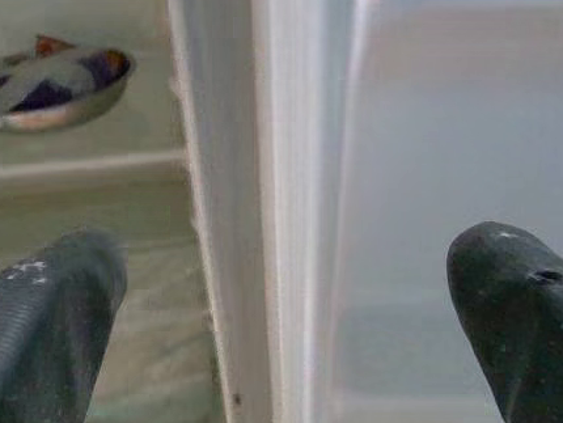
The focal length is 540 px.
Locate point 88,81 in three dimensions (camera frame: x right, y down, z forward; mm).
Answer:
(-175, -117, 475)

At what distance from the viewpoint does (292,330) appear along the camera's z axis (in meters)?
0.23

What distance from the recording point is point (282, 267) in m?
0.23

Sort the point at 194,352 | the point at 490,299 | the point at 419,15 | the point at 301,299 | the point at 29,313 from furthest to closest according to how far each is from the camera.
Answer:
the point at 194,352
the point at 301,299
the point at 419,15
the point at 490,299
the point at 29,313

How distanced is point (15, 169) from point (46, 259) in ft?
1.24

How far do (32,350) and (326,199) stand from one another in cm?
13.6

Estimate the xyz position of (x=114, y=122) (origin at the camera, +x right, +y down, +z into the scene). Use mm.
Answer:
(-146, -77, 458)

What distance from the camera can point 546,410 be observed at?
0.07 metres

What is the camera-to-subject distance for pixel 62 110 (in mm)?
439

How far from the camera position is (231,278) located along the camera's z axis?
330 mm

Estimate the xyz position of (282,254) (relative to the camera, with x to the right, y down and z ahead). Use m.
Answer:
(0.000, 0.018, 0.224)

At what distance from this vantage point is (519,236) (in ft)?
0.31

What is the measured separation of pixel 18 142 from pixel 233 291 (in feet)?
0.78

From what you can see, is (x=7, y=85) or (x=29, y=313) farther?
(x=7, y=85)

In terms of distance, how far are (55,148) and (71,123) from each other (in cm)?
3.1

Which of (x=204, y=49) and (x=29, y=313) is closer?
(x=29, y=313)

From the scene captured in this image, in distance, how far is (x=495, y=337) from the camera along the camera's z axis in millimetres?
87

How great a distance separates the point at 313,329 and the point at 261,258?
0.10m

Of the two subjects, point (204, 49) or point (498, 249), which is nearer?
point (498, 249)

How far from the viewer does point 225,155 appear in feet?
0.90

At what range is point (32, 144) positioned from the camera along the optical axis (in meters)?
0.43

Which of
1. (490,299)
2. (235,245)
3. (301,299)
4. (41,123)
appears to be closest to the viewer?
(490,299)

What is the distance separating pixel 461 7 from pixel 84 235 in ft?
0.41
